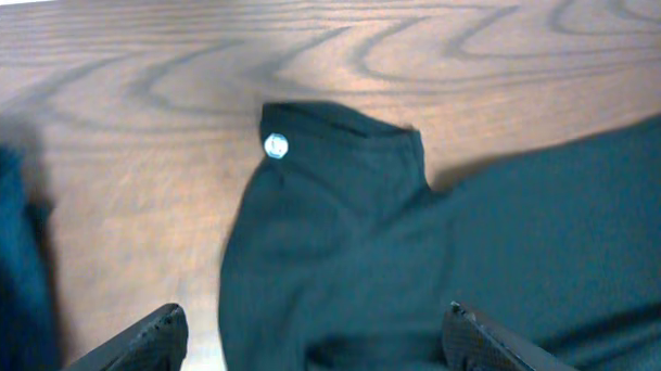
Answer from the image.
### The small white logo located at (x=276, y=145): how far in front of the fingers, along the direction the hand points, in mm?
228

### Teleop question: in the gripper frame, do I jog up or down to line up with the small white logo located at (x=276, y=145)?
down

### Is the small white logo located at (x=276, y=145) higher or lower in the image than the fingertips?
higher

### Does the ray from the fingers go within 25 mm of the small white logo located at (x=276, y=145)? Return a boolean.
false

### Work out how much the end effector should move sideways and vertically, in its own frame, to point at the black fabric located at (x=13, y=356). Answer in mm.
197 left, 122 down

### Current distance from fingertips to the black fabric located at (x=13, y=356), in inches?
9.7

